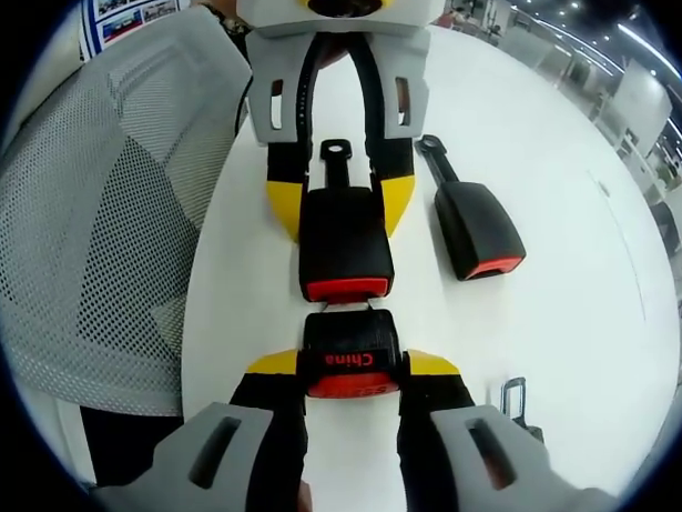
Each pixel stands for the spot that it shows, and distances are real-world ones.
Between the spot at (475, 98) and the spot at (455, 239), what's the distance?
Approx. 333 mm.

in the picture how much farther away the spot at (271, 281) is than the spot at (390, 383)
Approx. 50 mm.

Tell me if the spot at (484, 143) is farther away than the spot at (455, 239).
Yep.

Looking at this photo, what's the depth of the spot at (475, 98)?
Approx. 290 mm.

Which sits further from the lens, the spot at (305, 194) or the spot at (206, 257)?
The spot at (206, 257).

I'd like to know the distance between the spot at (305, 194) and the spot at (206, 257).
Approx. 93 mm.

